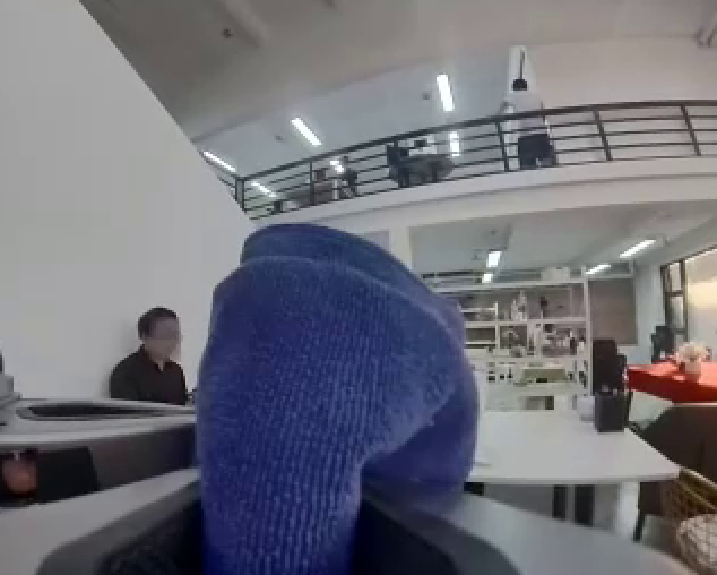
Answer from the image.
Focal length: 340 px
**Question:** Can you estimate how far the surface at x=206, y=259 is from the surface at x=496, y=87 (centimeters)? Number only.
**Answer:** 656.1

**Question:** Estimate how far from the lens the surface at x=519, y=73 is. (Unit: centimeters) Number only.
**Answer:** 529.7

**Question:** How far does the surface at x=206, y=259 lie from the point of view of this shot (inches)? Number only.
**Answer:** 88.5

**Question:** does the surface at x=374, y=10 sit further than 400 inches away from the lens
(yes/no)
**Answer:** No.

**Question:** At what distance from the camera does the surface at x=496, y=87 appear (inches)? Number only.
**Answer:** 242.0

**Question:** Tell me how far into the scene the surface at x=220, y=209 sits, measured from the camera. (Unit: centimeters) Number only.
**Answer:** 246.0

